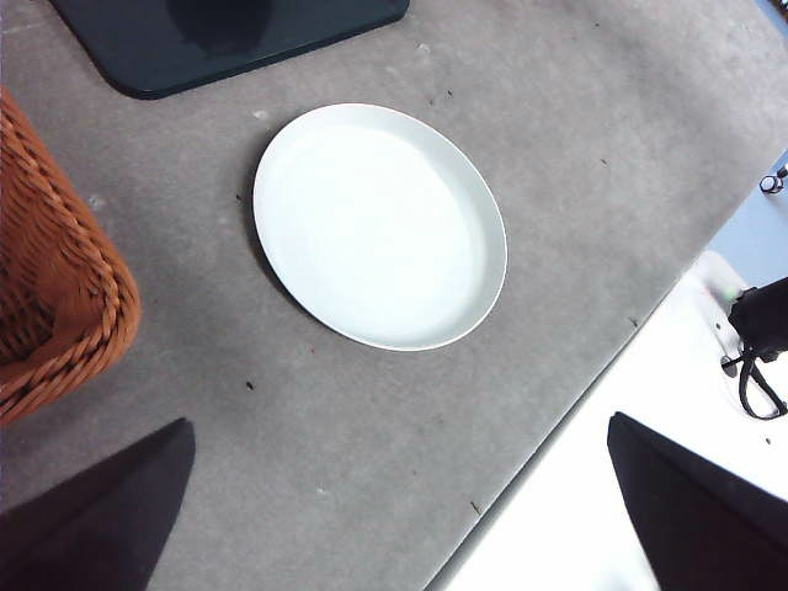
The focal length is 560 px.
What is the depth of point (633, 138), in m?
0.57
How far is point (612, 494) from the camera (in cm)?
40.3
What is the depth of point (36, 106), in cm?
32.7
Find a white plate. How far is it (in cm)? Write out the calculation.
Pixel: (378, 221)
Edge pixels: (283, 130), (477, 324)
Apparent size = sqrt((477 - 283)^2 + (324 - 130)^2) = 274 px
Actual size: about 18.7 cm
Depth = focal length * actual size / apparent size = 560 * 18.7 / 274 = 38.2 cm
